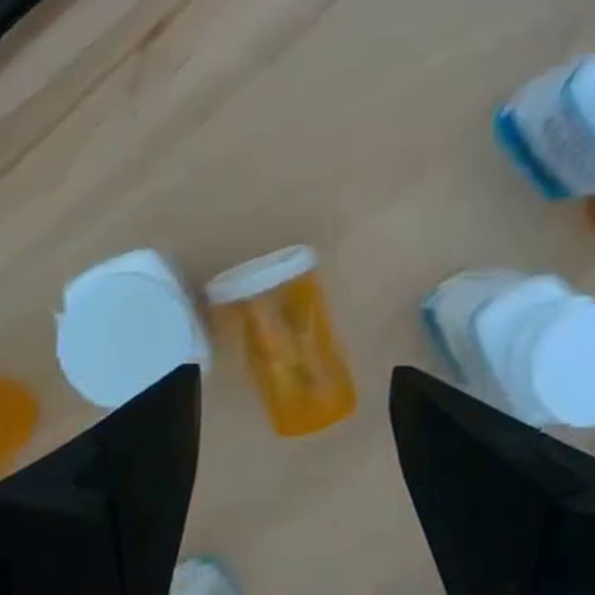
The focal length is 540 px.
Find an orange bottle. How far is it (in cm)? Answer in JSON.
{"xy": [265, 290], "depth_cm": 19.5}
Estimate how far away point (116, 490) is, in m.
0.060
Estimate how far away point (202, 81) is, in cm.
36.7
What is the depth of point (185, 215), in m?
0.232
